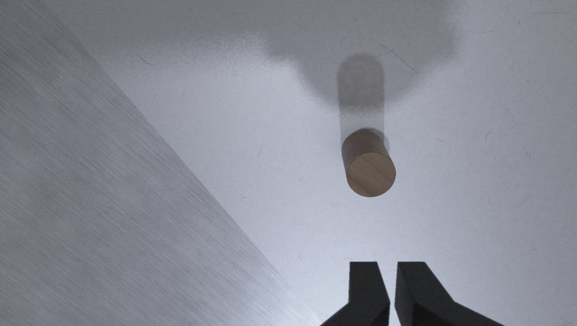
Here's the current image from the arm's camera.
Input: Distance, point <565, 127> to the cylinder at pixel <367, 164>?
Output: approximately 6.7 inches
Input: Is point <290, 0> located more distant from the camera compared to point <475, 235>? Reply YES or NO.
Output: NO
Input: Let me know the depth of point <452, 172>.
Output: approximately 14.8 inches
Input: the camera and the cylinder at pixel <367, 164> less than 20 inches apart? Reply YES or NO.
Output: YES
